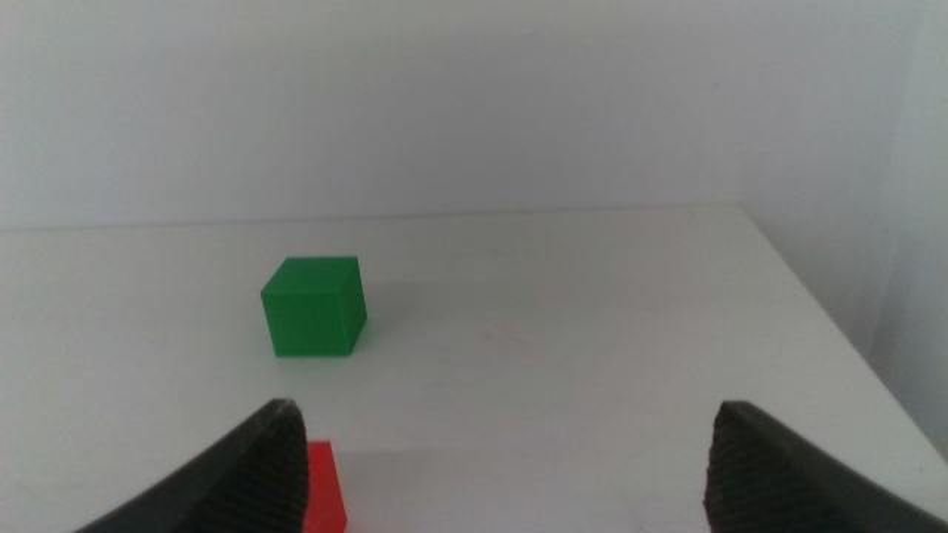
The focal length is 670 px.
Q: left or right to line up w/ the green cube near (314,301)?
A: Going by the photo, left.
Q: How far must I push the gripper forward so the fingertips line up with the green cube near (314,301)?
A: Something like 291 millimetres.
